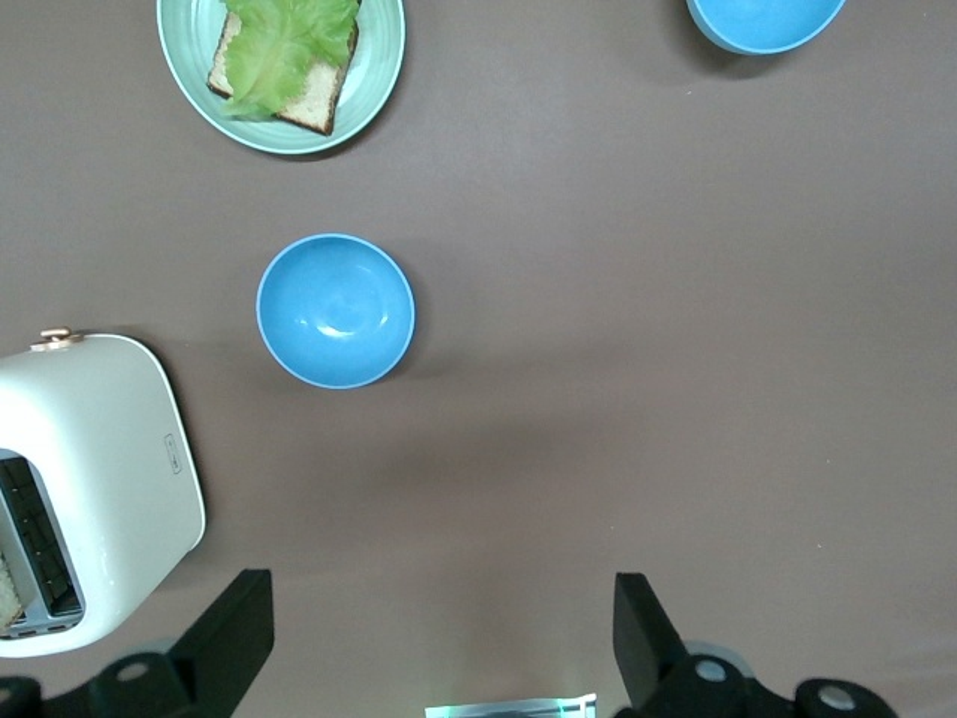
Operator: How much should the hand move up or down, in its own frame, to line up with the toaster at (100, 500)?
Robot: The up/down offset of the toaster at (100, 500) from the tool axis, in the tool frame, is 6.0 centimetres down.
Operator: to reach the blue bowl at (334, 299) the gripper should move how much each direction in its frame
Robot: 12.9 centimetres left, 9.0 centimetres up and 38.4 centimetres forward to reach the blue bowl at (334, 299).
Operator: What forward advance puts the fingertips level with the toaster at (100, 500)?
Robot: 25.5 centimetres.
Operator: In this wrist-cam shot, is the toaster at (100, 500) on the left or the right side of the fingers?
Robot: Going by the photo, left.
